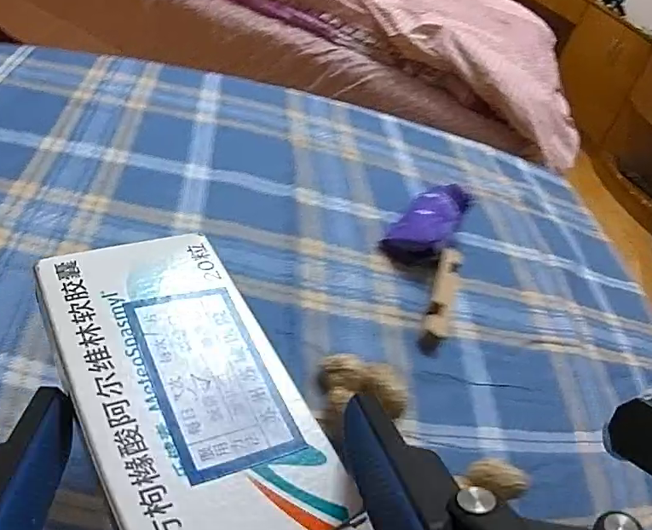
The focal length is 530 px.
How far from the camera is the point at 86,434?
3.66 inches

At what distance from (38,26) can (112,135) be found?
45.37 inches

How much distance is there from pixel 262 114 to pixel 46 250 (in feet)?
0.68

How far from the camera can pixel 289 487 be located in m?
0.10

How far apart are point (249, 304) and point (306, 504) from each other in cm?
13.8

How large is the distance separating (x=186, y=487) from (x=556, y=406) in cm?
22.6

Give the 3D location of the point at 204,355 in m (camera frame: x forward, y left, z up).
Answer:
(0.116, 0.027, -0.021)

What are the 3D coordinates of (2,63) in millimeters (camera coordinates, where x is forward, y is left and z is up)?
(310, 230, 151)

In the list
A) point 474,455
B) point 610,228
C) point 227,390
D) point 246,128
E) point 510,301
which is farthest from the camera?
point 610,228

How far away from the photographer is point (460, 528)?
3.03 inches

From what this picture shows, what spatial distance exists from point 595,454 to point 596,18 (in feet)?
10.09

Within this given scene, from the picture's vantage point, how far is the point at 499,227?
374 mm

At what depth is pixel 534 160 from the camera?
849 mm

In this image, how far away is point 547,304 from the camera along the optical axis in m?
0.32

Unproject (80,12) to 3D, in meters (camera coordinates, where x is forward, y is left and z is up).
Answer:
(1.043, 0.555, 0.610)

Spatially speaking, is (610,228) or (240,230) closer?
(240,230)

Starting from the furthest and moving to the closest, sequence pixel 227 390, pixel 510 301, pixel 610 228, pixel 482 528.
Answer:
pixel 610 228, pixel 510 301, pixel 227 390, pixel 482 528

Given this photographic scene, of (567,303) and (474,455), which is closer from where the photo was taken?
(474,455)

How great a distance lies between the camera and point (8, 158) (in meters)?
0.24

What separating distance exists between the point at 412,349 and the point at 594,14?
3.11 meters

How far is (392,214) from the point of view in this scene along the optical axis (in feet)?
1.08

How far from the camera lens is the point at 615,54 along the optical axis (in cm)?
246.9
